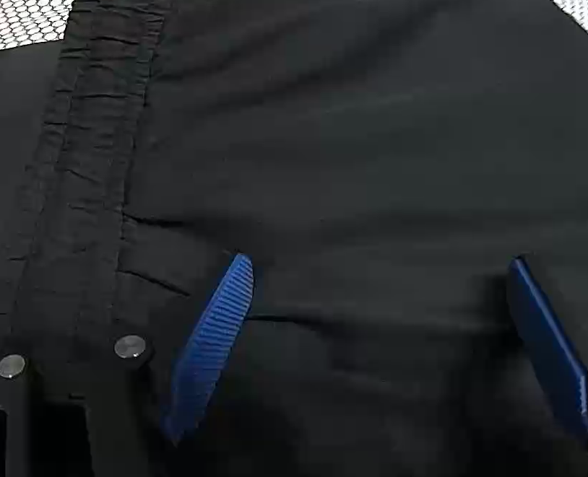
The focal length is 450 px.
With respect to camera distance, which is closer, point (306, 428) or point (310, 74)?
point (306, 428)

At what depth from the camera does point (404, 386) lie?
5.23 inches

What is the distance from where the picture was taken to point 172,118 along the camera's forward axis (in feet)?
0.594

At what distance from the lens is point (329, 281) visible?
0.489ft

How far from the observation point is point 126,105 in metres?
0.183

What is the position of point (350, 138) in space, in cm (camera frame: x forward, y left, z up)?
(17.8, -2.3, 4.1)

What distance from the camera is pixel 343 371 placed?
5.37 inches

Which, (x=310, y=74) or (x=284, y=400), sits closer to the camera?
(x=284, y=400)

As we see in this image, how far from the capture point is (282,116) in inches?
7.19

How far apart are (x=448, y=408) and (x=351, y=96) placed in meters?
0.134

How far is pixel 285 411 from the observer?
131mm

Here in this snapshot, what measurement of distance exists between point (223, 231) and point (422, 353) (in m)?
0.078

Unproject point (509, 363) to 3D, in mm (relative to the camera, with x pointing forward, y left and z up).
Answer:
(129, -67, -43)

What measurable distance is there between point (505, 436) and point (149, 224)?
140 mm

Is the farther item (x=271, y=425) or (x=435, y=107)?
(x=435, y=107)

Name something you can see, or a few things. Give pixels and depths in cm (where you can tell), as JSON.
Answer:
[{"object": "black pants", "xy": [391, 122], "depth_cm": 18.2}, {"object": "gathered waistband", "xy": [102, 93]}]

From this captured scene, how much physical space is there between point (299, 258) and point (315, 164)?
4.0cm

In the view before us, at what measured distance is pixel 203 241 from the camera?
0.508ft
